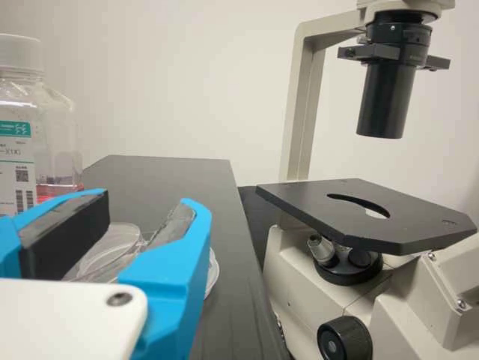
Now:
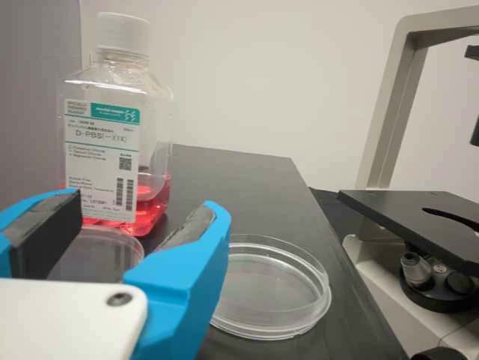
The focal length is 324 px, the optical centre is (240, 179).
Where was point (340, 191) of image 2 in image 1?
[257, 185]
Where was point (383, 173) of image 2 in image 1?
[300, 166]
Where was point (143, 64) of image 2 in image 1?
[36, 79]
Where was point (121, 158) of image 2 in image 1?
[17, 171]
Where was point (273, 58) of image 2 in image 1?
[212, 64]
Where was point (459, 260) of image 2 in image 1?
[341, 235]
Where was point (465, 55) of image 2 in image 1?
[338, 56]
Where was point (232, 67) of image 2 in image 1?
[173, 76]
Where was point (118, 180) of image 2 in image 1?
[17, 192]
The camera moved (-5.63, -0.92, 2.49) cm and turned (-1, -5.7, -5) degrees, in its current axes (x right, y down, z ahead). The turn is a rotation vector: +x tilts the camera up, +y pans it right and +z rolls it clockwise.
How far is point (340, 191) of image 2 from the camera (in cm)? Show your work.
Same point in image 1: (257, 185)
Lens distortion: small
With the camera's turn undone = (257, 185) rotated by (1, 5.7, 5) degrees = (289, 182)
Disparity in x = 289 - 340 = -51 px
Pixels from centre = 289 - 240 = 49 px
Depth = (focal length × move right - pixels from centre × move ahead) / disparity = (324 × (-5.63) - 49 × 2.49) / (-51) = (-1824.12 - 122.01) / (-51) = -1946.13 / (-51) = 38.2 cm
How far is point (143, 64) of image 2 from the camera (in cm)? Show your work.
Same point in image 1: (36, 79)
Lens distortion: small
With the camera's turn undone = (36, 79) rotated by (1, 5.7, 5) degrees = (86, 63)
Disparity in x = 86 - 143 = -57 px
Pixels from centre = 86 - 240 = -154 px
Depth = (focal length × move right - pixels from centre × move ahead) / disparity = (324 × (-5.63) - (-154) × 2.49) / (-57) = (-1824.12 - (-383.46)) / (-57) = -1440.66 / (-57) = 25.3 cm
